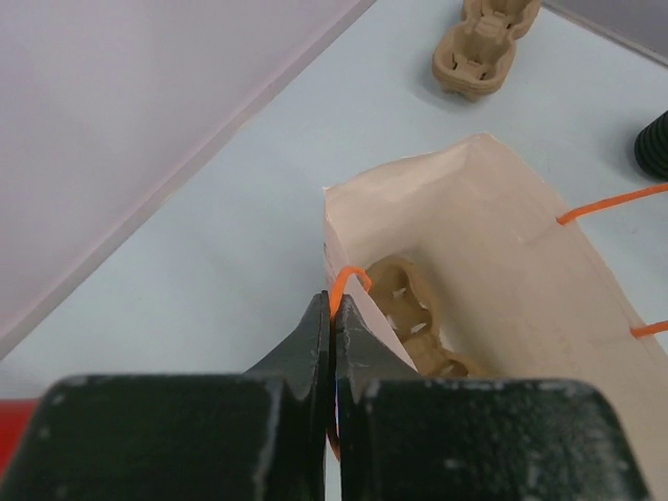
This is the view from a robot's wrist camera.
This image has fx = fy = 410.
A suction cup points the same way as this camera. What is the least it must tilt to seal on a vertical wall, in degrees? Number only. 70
